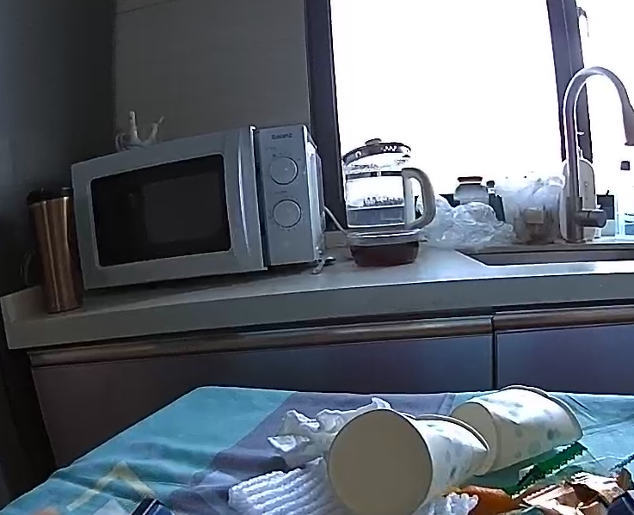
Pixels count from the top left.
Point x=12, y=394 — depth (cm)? 75.3
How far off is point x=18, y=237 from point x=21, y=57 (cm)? 34.6
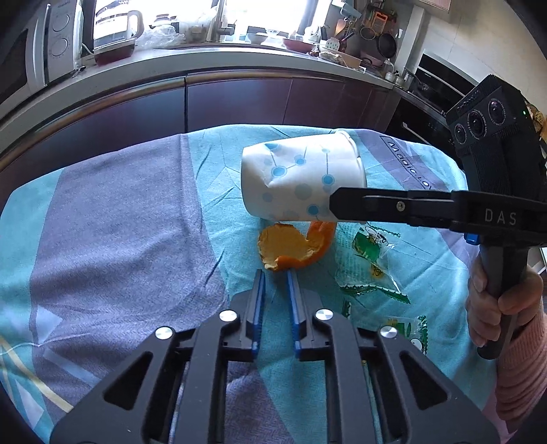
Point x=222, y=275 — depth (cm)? 12.7
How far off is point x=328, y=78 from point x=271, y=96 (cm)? 29.3
